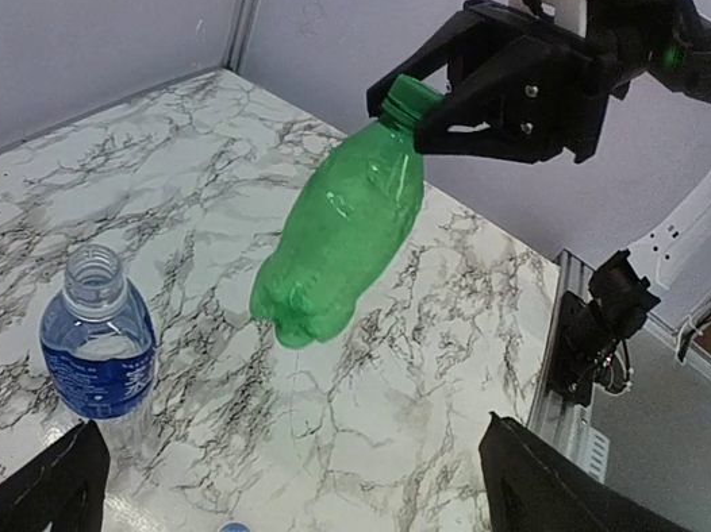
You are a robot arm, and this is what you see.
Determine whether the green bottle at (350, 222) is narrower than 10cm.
yes
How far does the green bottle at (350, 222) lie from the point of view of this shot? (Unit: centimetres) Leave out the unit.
21.7
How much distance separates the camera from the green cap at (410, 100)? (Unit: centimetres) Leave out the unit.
19.8
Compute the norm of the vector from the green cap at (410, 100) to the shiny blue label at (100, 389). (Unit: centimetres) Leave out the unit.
21.1
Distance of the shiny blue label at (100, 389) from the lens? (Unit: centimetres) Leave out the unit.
21.4
